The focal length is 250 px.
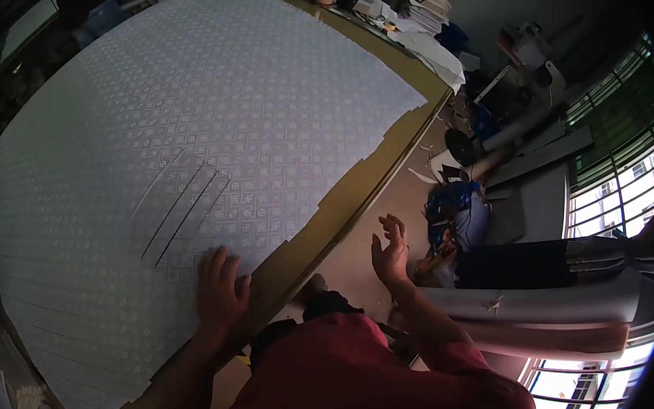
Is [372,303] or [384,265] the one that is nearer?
[384,265]

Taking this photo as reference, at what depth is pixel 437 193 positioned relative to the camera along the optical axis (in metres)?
1.802

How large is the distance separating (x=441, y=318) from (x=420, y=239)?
137.1cm

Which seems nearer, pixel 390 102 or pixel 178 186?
pixel 178 186

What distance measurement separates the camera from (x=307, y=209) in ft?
1.820

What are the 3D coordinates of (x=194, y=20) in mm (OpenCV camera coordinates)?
(-467, -684, 651)

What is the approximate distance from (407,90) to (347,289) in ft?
3.492

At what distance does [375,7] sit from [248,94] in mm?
860

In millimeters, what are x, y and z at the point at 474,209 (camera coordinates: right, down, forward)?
(1052, 44, 1568)

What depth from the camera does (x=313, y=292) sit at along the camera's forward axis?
4.241ft

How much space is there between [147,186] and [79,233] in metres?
0.230

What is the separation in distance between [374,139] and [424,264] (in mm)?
1256

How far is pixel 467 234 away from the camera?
1.496 m

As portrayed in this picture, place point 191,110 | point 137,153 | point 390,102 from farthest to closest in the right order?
1. point 390,102
2. point 191,110
3. point 137,153

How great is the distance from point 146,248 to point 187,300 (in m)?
0.144

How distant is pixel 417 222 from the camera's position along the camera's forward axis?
1716 millimetres

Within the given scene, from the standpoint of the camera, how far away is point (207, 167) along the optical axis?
519 mm

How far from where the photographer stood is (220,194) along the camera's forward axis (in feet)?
1.681

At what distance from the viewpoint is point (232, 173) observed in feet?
1.742

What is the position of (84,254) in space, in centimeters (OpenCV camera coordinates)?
(-55.4, 12.4, 37.2)

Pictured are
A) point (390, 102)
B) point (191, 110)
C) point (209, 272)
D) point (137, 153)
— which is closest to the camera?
point (209, 272)

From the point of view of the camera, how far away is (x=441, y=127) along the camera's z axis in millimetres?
2159

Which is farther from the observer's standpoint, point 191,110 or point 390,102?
point 390,102
